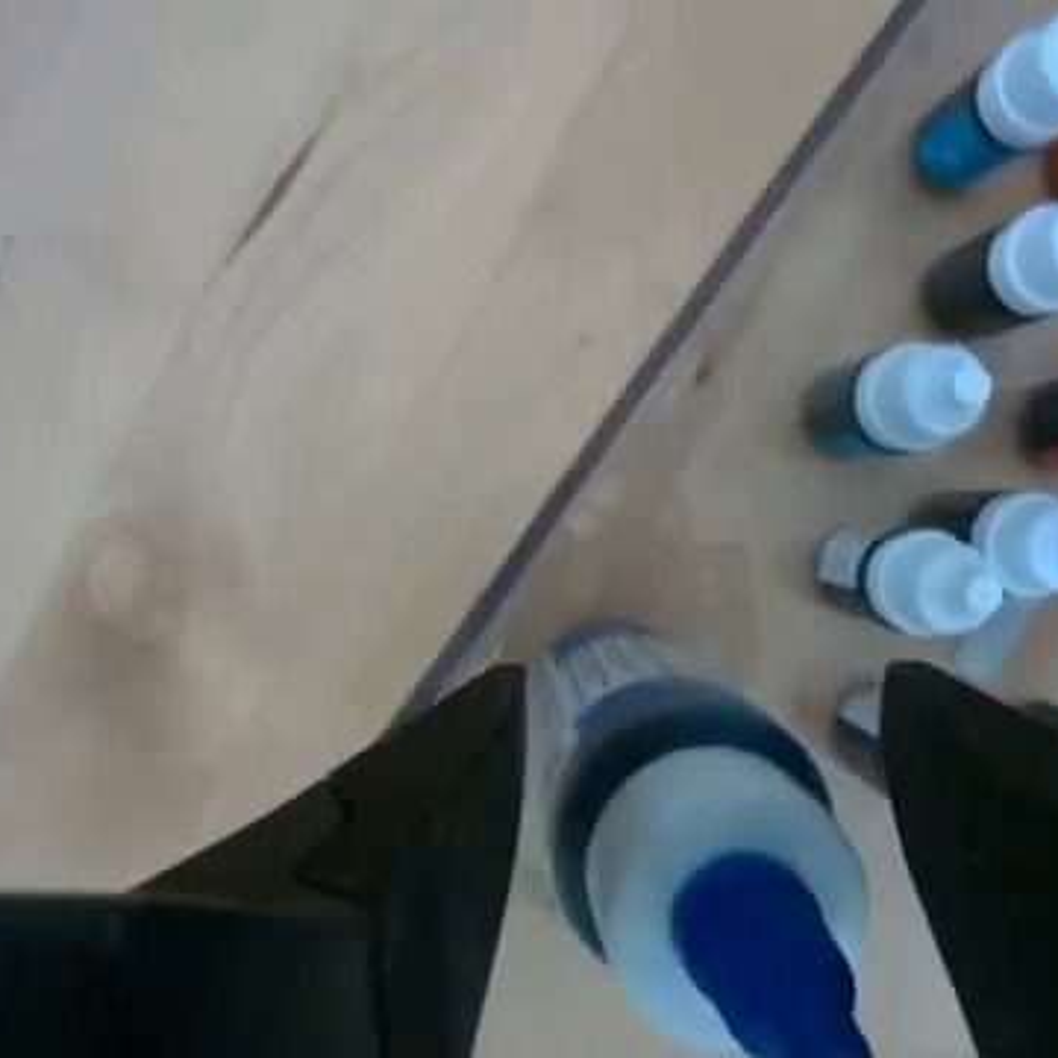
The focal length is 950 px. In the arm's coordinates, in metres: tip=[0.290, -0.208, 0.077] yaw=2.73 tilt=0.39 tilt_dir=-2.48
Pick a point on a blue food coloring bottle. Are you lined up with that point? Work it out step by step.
Blue food coloring bottle: at (686, 853)
Where the gripper would land: (676, 704)
Error right in the image ≈ -0.005 m
Error up in the image ≈ -0.010 m
Image right, in the arm's axes = (cos(yaw), sin(yaw)) = (cos(2.73), sin(2.73)) = (-0.916, 0.400)
Image up, in the arm's axes = (-sin(yaw), cos(yaw)) = (-0.400, -0.916)
Move = error right × image right + error up × image up = -0.005 × (-0.916, 0.400) + (-0.010) × (-0.400, -0.916) = (0.009, 0.007) m
Goal = tip + move = (0.290, -0.208) + (0.009, 0.007) = (0.299, -0.201) m
Distance to move = √(0.009² + 0.007²) = 0.011 m
Lined up (within 0.02 m)? 0.011 < 0.02, so yes
